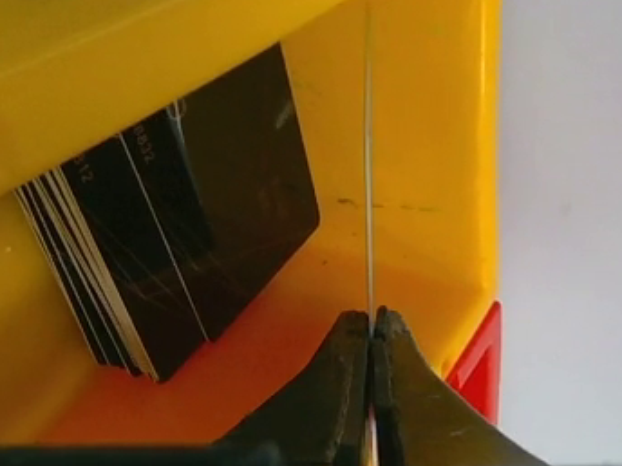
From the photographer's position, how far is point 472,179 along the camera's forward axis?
0.574 feet

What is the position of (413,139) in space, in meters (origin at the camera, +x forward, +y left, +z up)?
(0.176, -0.026, 0.023)

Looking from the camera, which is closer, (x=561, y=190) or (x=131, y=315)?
(x=131, y=315)

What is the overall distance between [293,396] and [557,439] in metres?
0.401

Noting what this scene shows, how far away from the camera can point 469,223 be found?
7.20 inches

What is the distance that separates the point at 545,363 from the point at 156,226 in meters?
0.330

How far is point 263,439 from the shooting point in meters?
0.082

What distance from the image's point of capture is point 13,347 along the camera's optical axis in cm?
16.2

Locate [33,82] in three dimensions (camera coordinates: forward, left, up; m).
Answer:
(0.069, 0.026, 0.014)

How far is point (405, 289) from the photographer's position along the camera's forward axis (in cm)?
19.5

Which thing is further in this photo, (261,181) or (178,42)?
(261,181)

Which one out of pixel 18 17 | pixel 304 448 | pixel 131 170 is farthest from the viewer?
pixel 131 170

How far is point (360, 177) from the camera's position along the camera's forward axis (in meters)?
0.192

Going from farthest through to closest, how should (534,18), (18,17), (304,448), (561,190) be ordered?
(561,190) > (534,18) > (18,17) > (304,448)

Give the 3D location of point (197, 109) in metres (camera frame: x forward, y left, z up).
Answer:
(0.162, 0.025, 0.028)

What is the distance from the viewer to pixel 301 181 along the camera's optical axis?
19.9 centimetres

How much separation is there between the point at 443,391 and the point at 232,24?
5.6 cm

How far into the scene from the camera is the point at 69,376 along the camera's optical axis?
0.177 m

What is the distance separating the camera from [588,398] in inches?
16.40

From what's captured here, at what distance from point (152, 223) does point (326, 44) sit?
0.060 metres

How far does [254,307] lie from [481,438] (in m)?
0.120

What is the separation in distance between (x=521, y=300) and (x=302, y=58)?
0.922 feet
